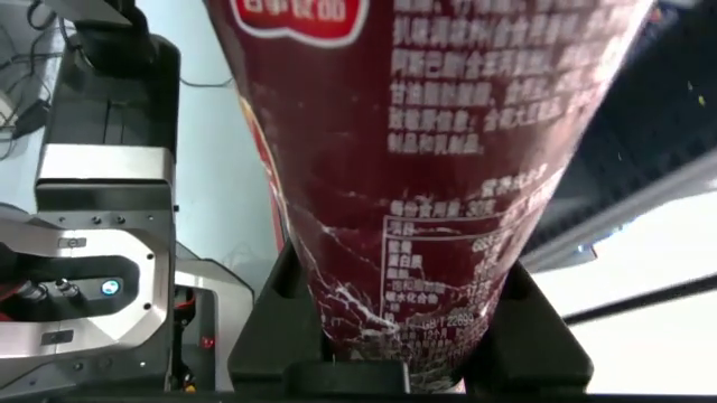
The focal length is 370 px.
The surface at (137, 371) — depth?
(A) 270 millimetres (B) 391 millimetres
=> (B)
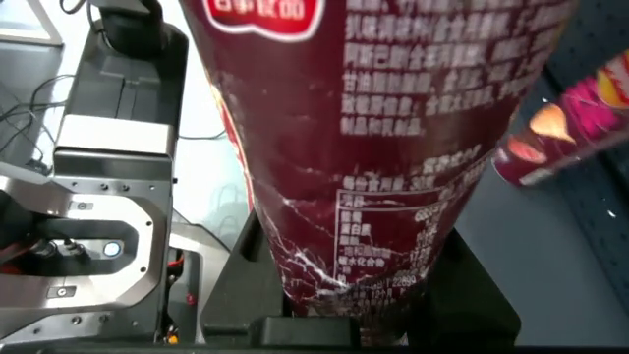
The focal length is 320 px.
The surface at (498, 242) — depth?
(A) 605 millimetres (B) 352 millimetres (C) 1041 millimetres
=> (B)
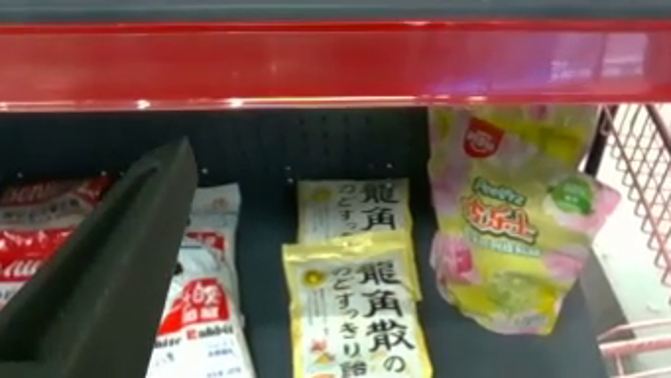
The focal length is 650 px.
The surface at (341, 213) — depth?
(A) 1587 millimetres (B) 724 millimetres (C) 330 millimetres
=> (B)
